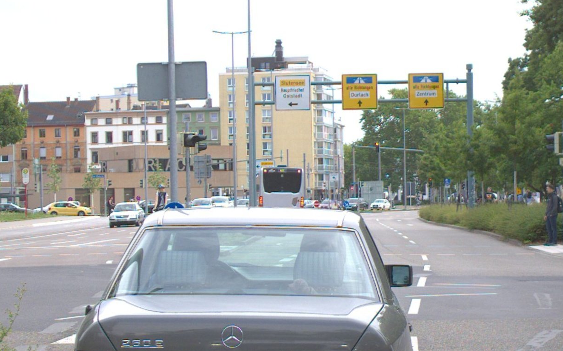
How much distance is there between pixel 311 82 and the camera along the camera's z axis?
77.5 meters

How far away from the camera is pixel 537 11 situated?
68.0m

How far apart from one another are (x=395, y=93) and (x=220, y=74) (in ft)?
126

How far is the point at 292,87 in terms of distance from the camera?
77.5 m

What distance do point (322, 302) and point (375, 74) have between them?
70286 millimetres

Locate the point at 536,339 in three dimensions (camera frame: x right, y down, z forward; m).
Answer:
(2.64, 1.69, 16.41)

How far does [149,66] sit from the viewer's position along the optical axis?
130ft

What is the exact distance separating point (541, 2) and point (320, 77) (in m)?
14.3

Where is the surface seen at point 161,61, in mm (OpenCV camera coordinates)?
(-2993, -2831, 39633)

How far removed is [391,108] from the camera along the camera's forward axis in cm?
7740

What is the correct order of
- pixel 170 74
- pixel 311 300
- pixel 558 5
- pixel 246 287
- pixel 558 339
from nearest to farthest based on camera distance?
pixel 311 300 → pixel 246 287 → pixel 558 339 → pixel 170 74 → pixel 558 5

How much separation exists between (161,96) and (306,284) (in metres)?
32.3

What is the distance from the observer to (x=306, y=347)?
6786mm

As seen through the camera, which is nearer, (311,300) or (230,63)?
(311,300)

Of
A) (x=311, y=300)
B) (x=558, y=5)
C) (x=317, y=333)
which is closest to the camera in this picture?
(x=317, y=333)

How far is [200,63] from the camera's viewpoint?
1564 inches

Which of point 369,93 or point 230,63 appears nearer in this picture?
point 230,63

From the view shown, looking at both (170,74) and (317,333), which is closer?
(317,333)

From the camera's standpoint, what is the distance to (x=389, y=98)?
7759 centimetres

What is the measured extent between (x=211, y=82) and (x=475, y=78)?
3982 cm

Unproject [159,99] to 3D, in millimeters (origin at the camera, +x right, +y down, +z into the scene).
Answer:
(-3063, -1905, 39762)

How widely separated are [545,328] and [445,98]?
198ft

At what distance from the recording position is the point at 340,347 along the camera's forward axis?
6757 millimetres
